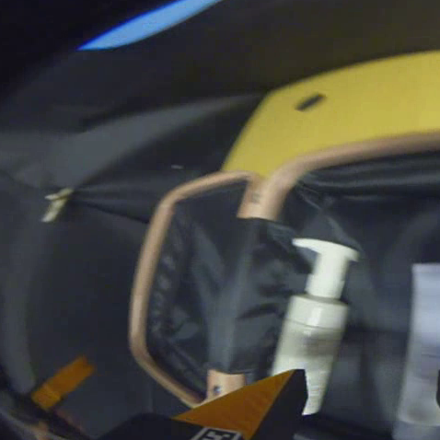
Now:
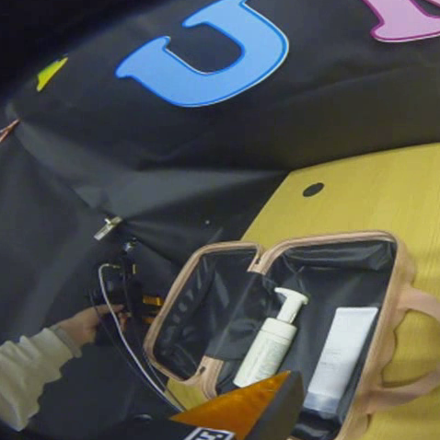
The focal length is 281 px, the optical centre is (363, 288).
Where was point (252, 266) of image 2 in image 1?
[247, 207]
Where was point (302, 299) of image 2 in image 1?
[347, 255]
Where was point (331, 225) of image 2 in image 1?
[356, 137]
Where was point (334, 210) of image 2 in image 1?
[352, 122]
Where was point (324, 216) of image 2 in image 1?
[339, 131]
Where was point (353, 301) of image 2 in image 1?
[438, 252]
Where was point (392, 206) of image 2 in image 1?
out of view
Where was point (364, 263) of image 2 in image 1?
out of view
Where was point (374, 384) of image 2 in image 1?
out of view
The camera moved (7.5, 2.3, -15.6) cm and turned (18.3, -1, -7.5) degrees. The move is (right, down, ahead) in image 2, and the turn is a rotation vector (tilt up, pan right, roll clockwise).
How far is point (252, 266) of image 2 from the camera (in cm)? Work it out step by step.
Same point in image 1: (247, 207)
Lens distortion: too large to triangulate
Depth by eye ≈ 40.2 cm
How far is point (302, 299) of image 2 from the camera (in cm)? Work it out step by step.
Same point in image 1: (347, 255)
Lens distortion: too large to triangulate
Depth by eye ≈ 39.2 cm
